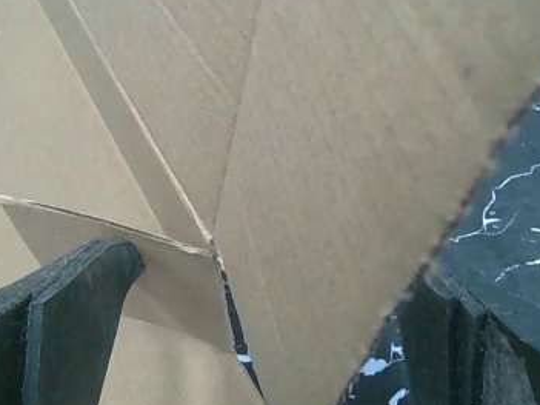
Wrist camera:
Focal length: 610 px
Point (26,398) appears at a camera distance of ten centimetres.
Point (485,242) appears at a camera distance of thirty-two centimetres.
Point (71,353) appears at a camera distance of twelve centimetres.
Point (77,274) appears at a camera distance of twelve centimetres.
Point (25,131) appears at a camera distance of twenty-nine centimetres.
